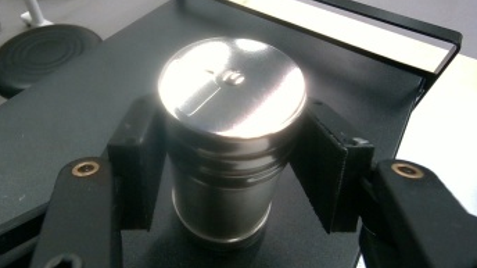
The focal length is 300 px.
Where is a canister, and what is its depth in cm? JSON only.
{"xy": [229, 142], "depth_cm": 6.2}
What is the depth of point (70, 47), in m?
0.880
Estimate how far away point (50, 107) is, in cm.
17.6
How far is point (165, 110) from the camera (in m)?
0.066
